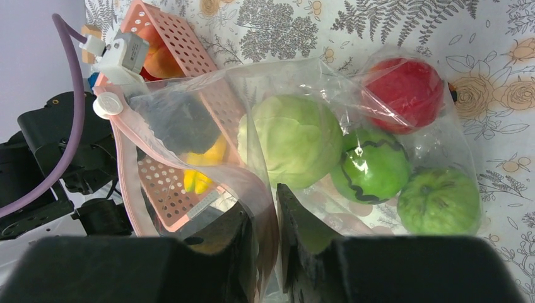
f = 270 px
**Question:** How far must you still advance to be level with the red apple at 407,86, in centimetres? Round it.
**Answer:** about 12 cm

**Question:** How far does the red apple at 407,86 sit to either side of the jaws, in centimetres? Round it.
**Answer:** 12 cm to the right

